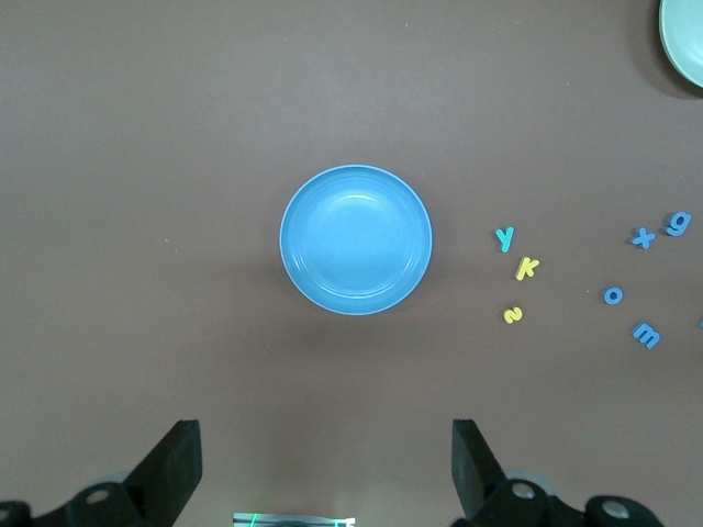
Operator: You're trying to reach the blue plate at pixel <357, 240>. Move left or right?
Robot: Right
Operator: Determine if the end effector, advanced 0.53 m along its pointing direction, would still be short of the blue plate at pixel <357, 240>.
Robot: Nope
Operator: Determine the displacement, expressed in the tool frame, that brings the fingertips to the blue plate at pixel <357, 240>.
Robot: Right by 0.013 m; up by 0.063 m; forward by 0.412 m
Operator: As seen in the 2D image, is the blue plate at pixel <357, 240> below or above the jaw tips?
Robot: Above
